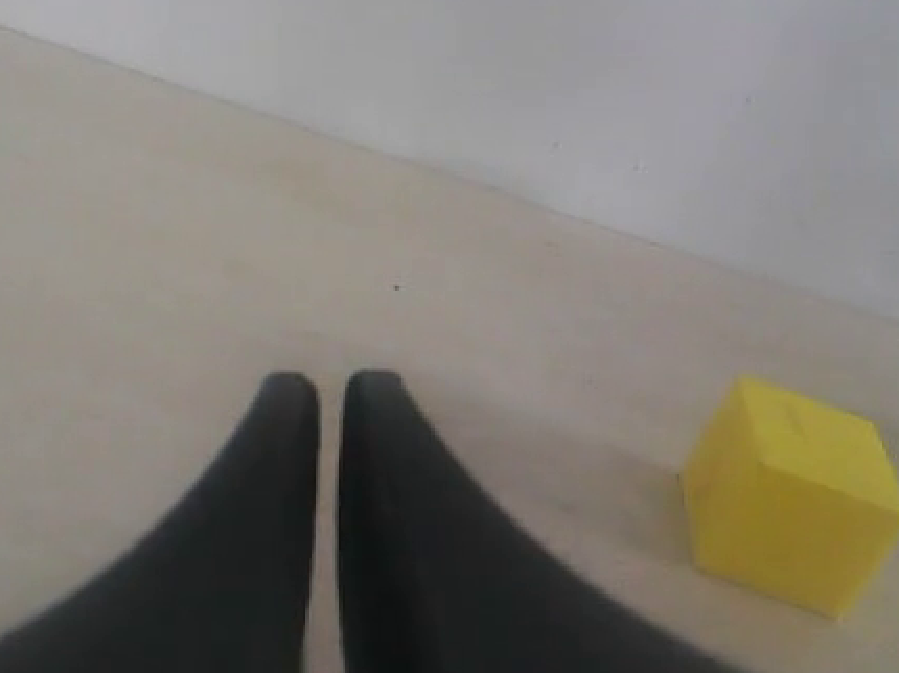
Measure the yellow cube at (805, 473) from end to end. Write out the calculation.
Actual size ~ 8.2 cm
Edge pixels: (762, 589), (830, 407)
Size in the image = sqrt((830 - 762)**2 + (589 - 407)**2) = 194 px
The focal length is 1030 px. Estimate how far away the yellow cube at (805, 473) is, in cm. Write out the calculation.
Depth = focal length * actual size / size in the image = 1030 * 8.2 / 194 = 43.5 cm
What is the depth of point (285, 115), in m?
0.703
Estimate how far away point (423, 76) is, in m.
0.674
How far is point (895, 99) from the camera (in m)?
0.630
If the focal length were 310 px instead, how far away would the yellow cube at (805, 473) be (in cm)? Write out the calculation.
Depth = focal length * actual size / size in the image = 310 * 8.2 / 194 = 13.1 cm
